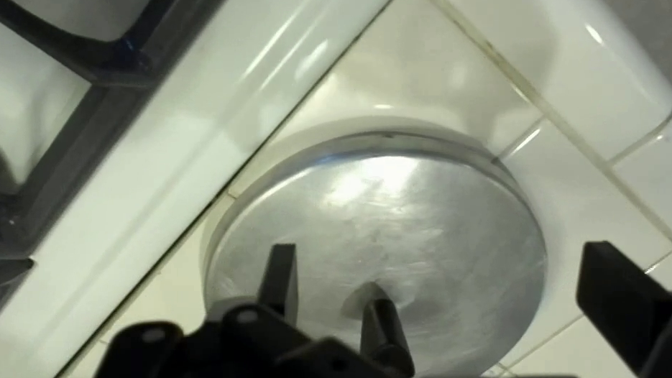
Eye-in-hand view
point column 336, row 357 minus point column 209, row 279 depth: -5 inches
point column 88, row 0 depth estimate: 8 inches
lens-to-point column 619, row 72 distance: 8 inches
